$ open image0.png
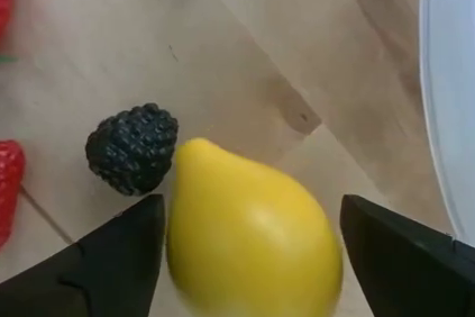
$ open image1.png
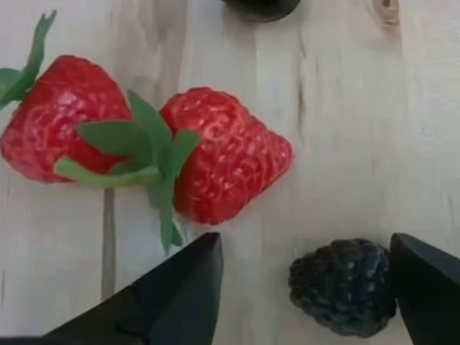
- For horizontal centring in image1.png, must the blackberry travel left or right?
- left
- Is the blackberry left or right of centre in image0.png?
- left
